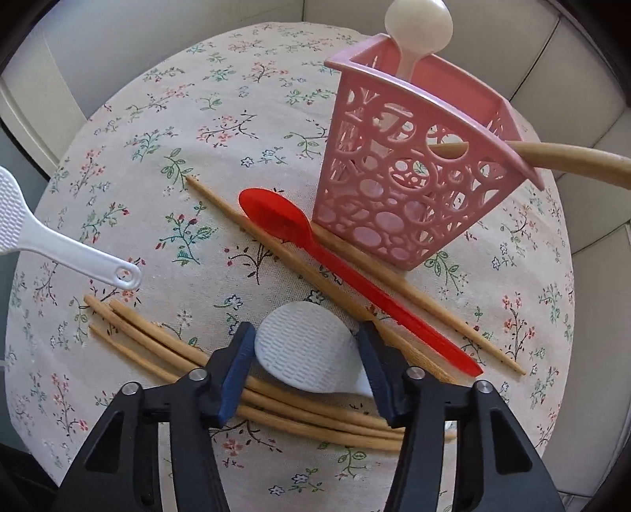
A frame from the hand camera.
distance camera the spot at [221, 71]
8.1 inches.
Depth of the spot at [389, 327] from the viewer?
5.2 inches.
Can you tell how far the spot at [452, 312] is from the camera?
5.4 inches.
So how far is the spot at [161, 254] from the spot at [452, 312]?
7.6 inches.
